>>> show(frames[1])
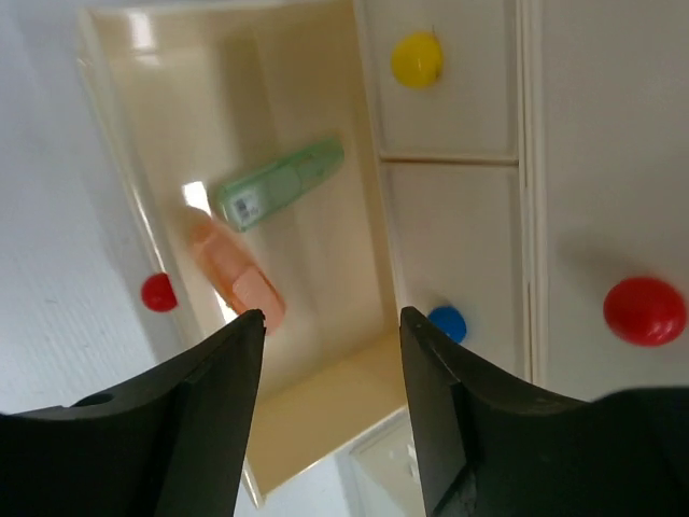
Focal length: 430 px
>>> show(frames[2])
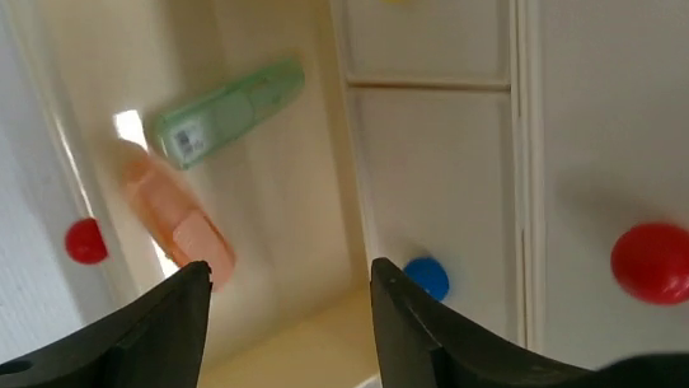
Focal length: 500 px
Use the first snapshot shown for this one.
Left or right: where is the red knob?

right

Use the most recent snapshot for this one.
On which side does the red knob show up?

right

